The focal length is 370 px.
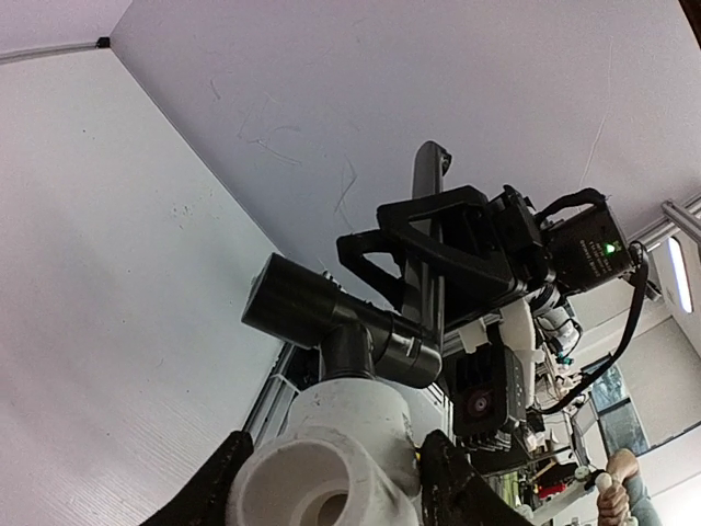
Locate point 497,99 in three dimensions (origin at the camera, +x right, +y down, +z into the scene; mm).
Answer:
(267, -268, 560)

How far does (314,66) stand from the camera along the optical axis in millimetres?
604

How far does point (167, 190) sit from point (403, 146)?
422 millimetres

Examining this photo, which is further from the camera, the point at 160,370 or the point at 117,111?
the point at 117,111

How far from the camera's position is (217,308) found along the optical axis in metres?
0.556

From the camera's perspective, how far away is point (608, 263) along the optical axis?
213 mm

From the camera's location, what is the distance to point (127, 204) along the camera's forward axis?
0.505 m

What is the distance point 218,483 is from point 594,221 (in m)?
0.259

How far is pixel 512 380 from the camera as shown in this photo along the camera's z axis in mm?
169

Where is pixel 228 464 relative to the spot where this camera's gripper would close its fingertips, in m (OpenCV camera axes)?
(-0.026, -0.005, -0.020)

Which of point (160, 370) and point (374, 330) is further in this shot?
point (160, 370)

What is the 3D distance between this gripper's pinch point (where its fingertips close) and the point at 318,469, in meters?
0.013

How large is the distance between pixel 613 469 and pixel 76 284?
4.148ft

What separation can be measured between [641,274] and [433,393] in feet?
2.676

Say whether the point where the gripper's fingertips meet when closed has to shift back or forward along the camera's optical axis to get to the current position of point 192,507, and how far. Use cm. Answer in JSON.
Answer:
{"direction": "back", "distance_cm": 3.7}

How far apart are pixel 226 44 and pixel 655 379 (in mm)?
5635

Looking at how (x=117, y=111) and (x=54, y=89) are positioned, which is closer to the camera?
(x=54, y=89)

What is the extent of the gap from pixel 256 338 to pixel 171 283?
0.168 metres

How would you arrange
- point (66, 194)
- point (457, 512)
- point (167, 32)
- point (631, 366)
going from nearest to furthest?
1. point (457, 512)
2. point (66, 194)
3. point (167, 32)
4. point (631, 366)

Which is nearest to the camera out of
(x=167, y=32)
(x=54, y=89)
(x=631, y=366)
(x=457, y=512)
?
(x=457, y=512)

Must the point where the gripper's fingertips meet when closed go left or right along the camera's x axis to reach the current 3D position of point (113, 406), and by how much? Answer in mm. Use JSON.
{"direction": "left", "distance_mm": 261}

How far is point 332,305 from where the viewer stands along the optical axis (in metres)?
0.135

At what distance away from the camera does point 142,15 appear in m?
0.593

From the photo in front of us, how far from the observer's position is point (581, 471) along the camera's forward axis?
29.85 inches

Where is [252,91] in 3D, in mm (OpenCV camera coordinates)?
(-167, -311, 644)

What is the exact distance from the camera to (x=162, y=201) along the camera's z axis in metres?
0.570

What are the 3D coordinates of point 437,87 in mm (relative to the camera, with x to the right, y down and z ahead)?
(164, -288, 577)
